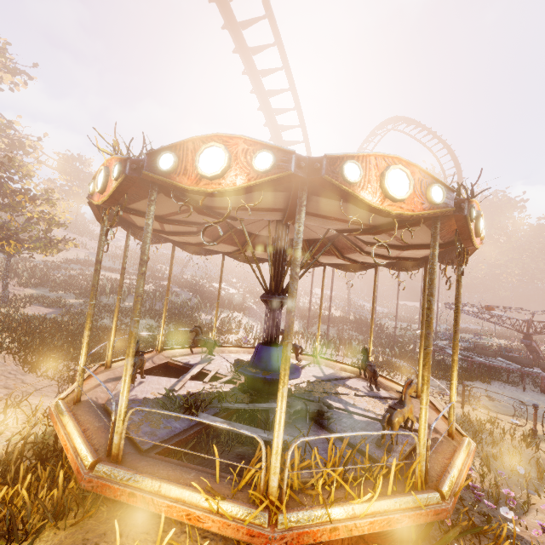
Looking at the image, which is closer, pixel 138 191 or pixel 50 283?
pixel 138 191

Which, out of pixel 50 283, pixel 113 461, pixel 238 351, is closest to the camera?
pixel 113 461

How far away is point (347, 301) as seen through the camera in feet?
134

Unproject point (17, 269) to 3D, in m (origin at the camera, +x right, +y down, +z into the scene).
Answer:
(-18.69, -0.22, 19.97)

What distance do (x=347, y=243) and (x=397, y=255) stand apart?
1182mm

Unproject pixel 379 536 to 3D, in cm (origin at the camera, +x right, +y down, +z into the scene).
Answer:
(129, 317, 328)

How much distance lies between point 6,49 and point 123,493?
1556 inches

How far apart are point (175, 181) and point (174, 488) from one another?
3.23m

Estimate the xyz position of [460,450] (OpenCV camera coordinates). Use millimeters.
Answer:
(2856, 2713, 4145)

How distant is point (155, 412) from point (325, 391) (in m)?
3.90

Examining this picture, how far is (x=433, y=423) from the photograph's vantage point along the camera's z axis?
3.60 meters

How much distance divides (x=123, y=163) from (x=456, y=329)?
19.2 ft

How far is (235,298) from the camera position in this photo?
1264 inches

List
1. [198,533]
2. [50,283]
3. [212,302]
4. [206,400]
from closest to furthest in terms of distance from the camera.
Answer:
[198,533]
[206,400]
[50,283]
[212,302]

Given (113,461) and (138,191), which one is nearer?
(113,461)

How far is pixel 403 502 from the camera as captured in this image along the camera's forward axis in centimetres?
296

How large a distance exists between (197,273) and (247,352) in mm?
36232

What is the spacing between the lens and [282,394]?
285 cm

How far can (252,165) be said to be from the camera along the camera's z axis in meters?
2.86

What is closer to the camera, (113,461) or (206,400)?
(113,461)

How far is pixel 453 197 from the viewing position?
3285mm

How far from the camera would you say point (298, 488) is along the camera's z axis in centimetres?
312

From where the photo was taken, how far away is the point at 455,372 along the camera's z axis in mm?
4789
